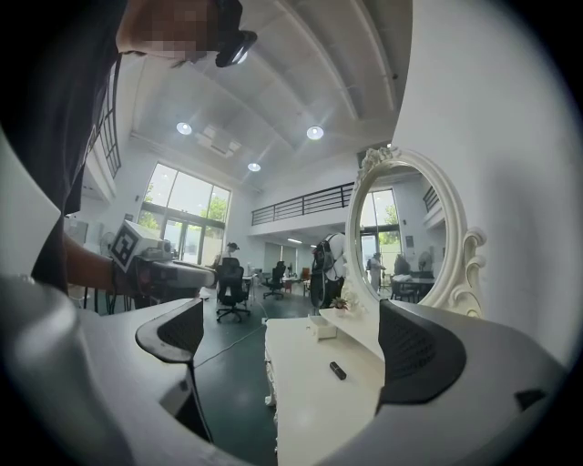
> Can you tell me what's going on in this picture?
A gripper's wide-angle camera looks over a white dressing table with an oval mirror in a bright, high-ceilinged room with office chairs, large windows and a person close by on the left.
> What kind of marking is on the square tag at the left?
It has a blocky black-and-white pattern, like a tracking marker.
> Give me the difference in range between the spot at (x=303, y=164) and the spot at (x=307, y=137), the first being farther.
95 centimeters.
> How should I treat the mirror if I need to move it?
Hold it firmly with both hands and avoid knocking the glass or its carved frame.
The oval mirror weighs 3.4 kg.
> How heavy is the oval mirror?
The oval mirror weighs 3.4 kg.
